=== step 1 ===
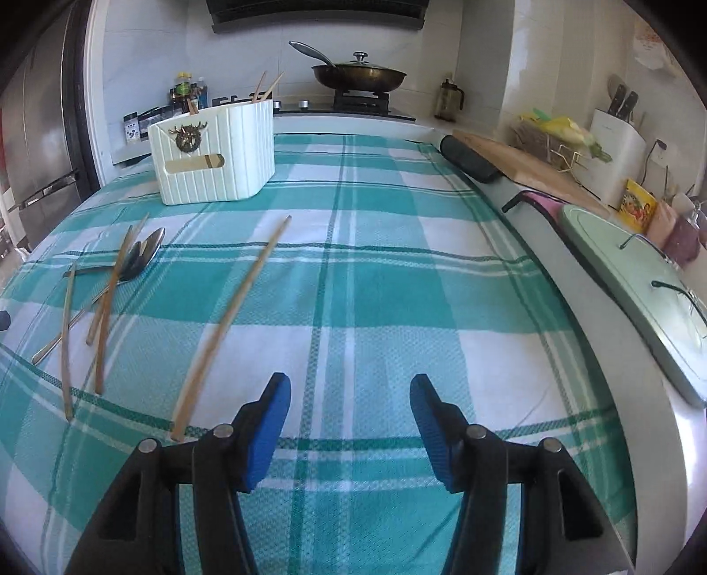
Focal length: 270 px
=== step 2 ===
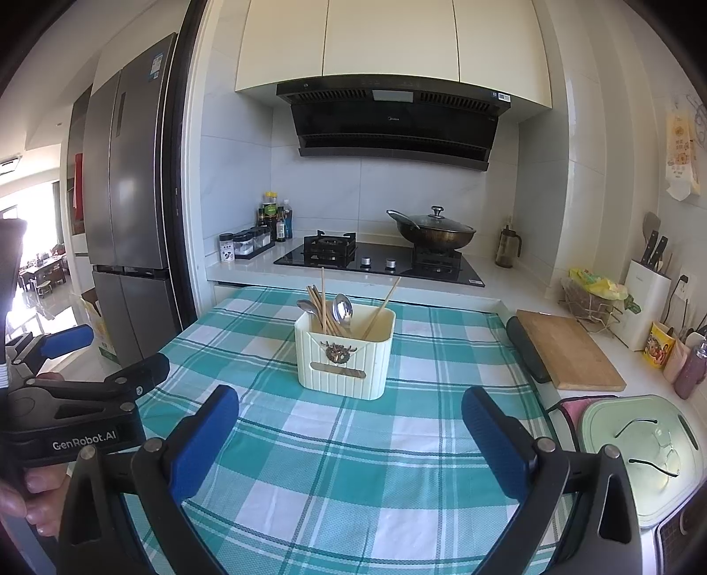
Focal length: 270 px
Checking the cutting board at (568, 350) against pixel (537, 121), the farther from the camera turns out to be pixel (537, 121).
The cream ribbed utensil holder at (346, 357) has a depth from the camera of 425 millimetres.
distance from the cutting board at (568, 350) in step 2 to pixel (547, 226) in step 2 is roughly 571 millimetres
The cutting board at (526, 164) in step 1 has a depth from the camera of 320 millimetres.
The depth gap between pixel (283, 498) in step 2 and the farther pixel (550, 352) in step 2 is 169 millimetres.
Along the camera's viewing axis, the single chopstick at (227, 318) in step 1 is 178 millimetres out.
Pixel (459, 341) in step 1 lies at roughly 175 millimetres from the camera.
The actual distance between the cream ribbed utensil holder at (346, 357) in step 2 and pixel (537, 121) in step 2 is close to 1197 millimetres.
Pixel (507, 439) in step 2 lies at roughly 75 millimetres from the camera.
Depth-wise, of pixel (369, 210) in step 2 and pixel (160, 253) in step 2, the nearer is pixel (160, 253) in step 2.
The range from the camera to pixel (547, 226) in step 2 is 781 millimetres.
